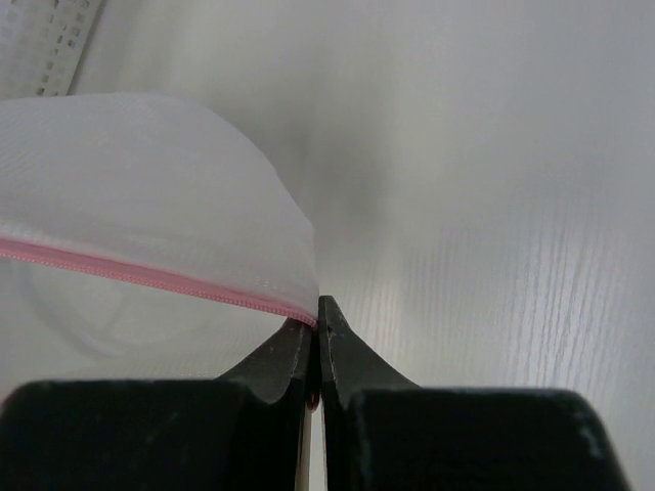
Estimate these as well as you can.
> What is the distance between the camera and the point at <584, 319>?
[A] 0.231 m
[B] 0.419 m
[A]
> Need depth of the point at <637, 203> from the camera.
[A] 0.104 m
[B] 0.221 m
[B]
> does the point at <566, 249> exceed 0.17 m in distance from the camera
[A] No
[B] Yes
[B]
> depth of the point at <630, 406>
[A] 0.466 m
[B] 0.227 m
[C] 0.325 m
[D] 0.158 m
[B]
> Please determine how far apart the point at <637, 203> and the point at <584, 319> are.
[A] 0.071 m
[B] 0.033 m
[A]
